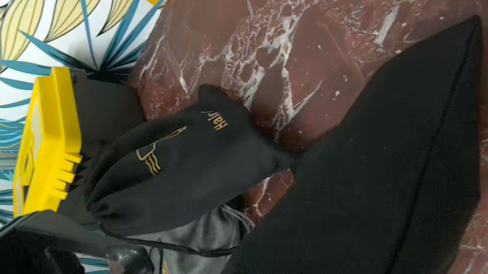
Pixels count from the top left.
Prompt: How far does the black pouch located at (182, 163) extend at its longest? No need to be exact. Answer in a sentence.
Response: Lengthwise, the black pouch located at (182, 163) comes in at around 20 centimetres.

